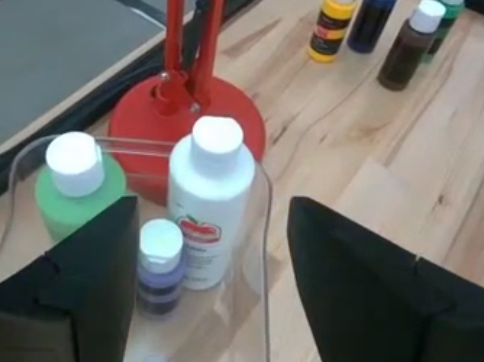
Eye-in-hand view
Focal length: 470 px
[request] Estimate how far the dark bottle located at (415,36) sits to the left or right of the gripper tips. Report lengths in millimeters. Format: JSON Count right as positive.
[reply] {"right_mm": 222}
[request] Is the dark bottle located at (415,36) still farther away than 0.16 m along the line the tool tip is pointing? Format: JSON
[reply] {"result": true}
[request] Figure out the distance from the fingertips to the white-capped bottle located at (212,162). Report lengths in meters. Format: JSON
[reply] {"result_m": 0.141}
